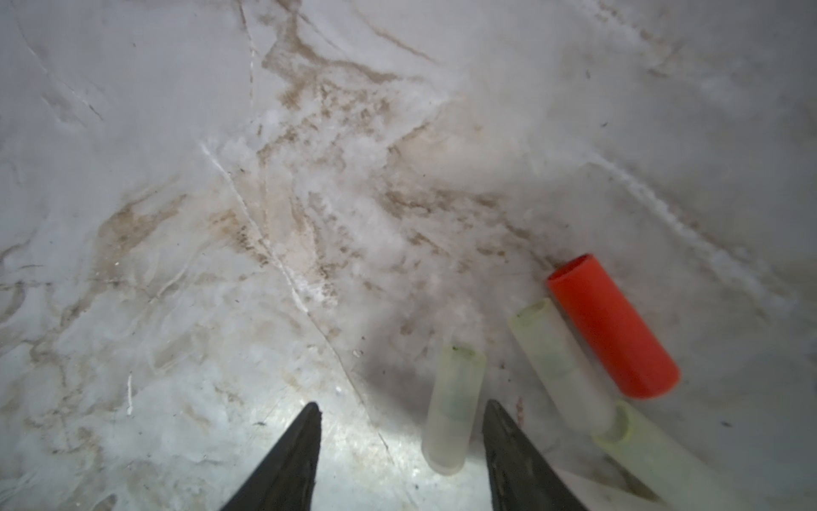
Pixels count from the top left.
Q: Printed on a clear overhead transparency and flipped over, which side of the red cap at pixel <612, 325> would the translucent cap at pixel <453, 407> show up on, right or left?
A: right
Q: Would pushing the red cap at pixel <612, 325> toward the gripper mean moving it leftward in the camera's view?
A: yes
